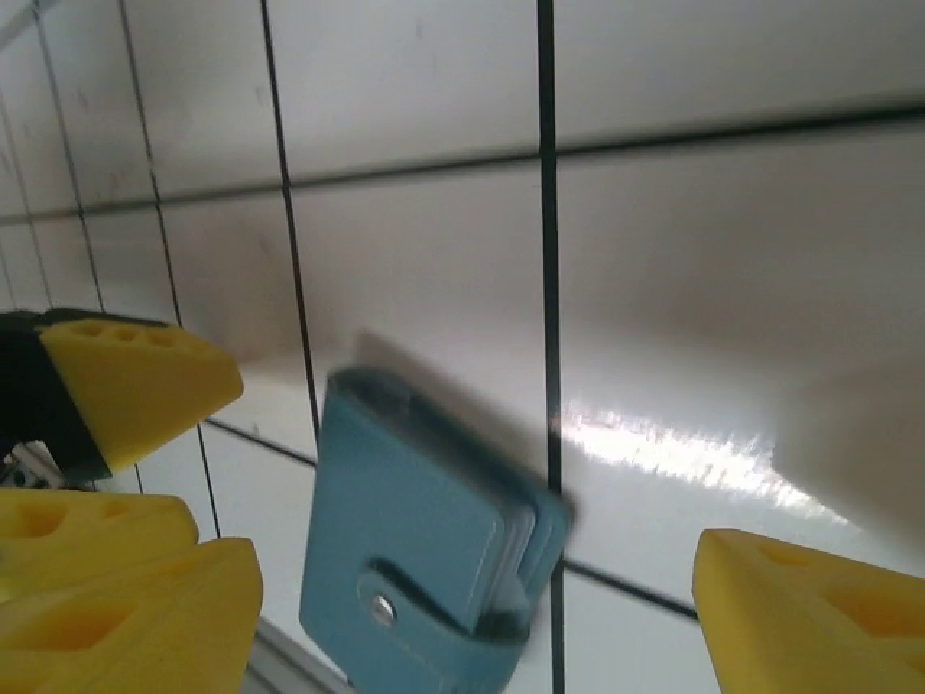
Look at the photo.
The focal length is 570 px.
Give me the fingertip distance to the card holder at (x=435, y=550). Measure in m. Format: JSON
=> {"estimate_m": 0.055}
